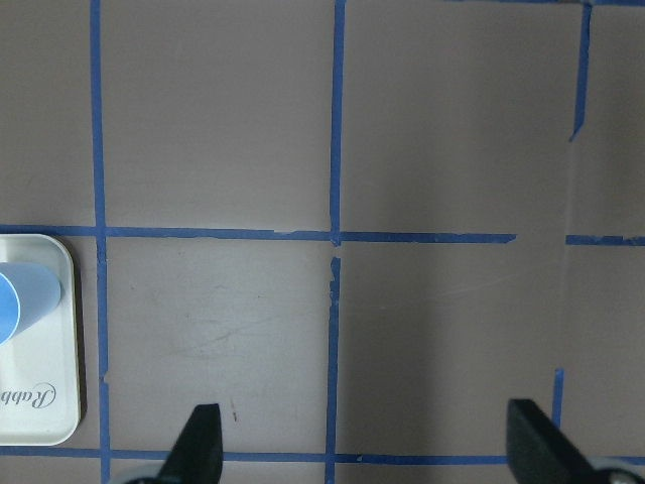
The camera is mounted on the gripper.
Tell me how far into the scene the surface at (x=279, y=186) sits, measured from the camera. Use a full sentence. Judging by eye, the surface at (x=279, y=186) is 473 mm from the camera.
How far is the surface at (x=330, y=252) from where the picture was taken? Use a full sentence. The camera sees the surface at (x=330, y=252) at a depth of 480 mm.
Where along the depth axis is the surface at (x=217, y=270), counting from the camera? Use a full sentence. From the viewpoint of this photo, the surface at (x=217, y=270) is 481 mm away.
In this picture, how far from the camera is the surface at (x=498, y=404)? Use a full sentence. Looking through the camera, the surface at (x=498, y=404) is about 497 mm away.
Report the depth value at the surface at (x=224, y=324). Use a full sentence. The camera sees the surface at (x=224, y=324) at a depth of 487 mm.
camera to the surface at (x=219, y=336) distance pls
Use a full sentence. The surface at (x=219, y=336) is at a depth of 488 mm.
